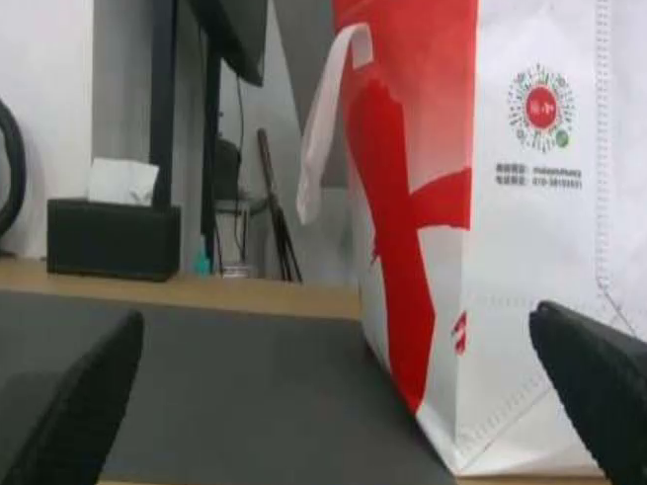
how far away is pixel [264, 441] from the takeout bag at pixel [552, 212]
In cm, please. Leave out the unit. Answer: 22.5
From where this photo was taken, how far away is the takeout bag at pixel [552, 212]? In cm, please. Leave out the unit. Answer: 31.4
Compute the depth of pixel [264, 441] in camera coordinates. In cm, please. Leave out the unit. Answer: 33.4
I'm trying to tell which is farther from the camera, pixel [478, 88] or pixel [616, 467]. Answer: pixel [478, 88]
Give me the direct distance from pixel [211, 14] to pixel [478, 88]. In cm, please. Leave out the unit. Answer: 79.6
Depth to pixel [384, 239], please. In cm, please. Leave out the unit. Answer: 37.0
